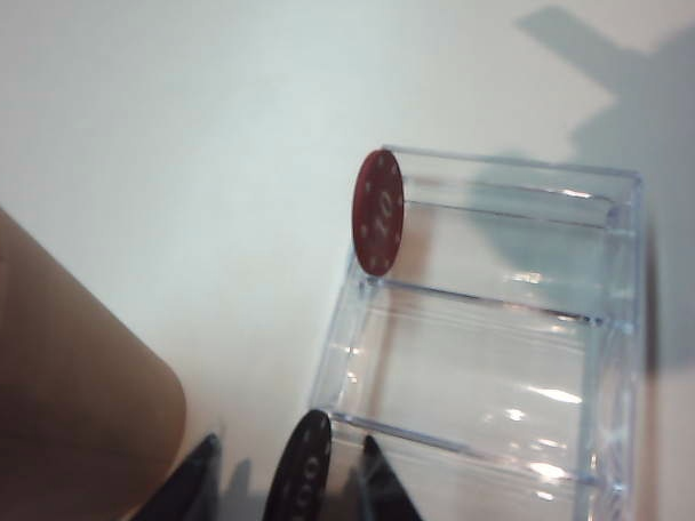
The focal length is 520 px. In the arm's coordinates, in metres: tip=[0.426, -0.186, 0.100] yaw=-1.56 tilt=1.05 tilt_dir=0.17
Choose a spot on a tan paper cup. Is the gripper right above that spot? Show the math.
Tan paper cup: pixel (73, 409)
Where the gripper would land: (355, 487)
Offset right in the image ≈ -0.038 m
Offset up in the image ≈ 0.007 m
Image right, in the arm's axes = (cos(yaw), sin(yaw)) = (cos(-1.56), sin(-1.56)) = (0.011, -1.000)
Image up, in the arm's axes = (-sin(yaw), cos(yaw)) = (1.000, 0.011)
Move = offset right * image right + offset up * image up = -0.038 * (0.011, -1.000) + 0.007 * (1.000, 0.011) = (0.007, 0.038) m
Target = tip + move = (0.426, -0.186) + (0.007, 0.038) = (0.433, -0.148) m
Length of the move = sqrt(0.007^2 + 0.038^2) = 0.039 m
Lined up (within 0.02 m)? 0.039 >= 0.02, so no
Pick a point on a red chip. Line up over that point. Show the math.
Red chip: pixel (378, 201)
Where the gripper would land: (355, 487)
Offset right in the image ≈ 0.013 m
Offset up in the image ≈ 0.073 m
Image right, in the arm's axes = (cos(yaw), sin(yaw)) = (cos(-1.56), sin(-1.56)) = (0.011, -1.000)
Image up, in the arm's axes = (-sin(yaw), cos(yaw)) = (1.000, 0.011)
Move = offset right * image right + offset up * image up = 0.013 * (0.011, -1.000) + 0.073 * (1.000, 0.011) = (0.073, -0.012) m
Target = tip + move = (0.426, -0.186) + (0.073, -0.012) = (0.499, -0.198) m
Length of the move = sqrt(0.073^2 + (-0.012)^2) = 0.074 m
Lined up already (within 0.02 m)? 0.074 >= 0.02, so no
